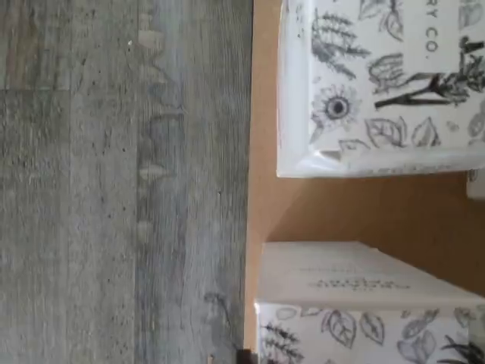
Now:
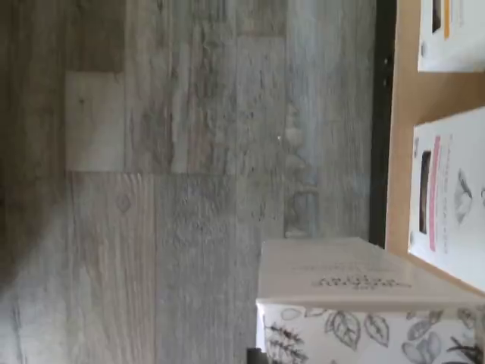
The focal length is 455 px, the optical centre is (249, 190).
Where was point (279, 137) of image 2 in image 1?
[129, 42]
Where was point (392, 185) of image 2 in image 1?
[255, 82]
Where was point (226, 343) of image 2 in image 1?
[56, 320]
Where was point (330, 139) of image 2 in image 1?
[197, 45]
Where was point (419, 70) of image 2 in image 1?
out of view
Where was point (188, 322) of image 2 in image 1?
[5, 291]
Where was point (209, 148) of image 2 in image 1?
[35, 55]
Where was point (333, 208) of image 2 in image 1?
[203, 137]
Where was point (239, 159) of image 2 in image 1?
[75, 70]
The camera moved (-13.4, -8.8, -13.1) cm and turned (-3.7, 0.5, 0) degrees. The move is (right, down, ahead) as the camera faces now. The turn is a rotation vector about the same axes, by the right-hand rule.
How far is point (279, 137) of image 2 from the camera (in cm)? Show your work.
Match in image 1: (129, 42)
Lens distortion: small
With the camera's turn undone = (129, 42) rotated by (3.7, -0.5, 0) degrees = (122, 8)
Disparity in x = 122 − 279 = -157 px
Pixels from centre = 122 − 249 = -127 px
Depth = (focal length × move right − pixels from centre × move ahead) ÷ disparity = (455 × (-13.4) − (-127) × (-13.1)) ÷ (-157) = (-6097 − 1663.7) ÷ (-157) = -7760.7 ÷ (-157) = 49.4 cm
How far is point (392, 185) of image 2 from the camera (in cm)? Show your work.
Match in image 1: (255, 82)
Lens distortion: small
With the camera's turn undone = (255, 82) rotated by (3.7, -0.5, 0) degrees = (251, 50)
Disparity in x = 251 − 392 = -141 px
Pixels from centre = 251 − 249 = 2 px
Depth = (focal length × move right − pixels from centre × move ahead) ÷ disparity = (455 × (-13.4) − 2 × (-13.1)) ÷ (-141) = (-6097 − (-26.2)) ÷ (-141) = -6070.8 ÷ (-141) = 43.1 cm
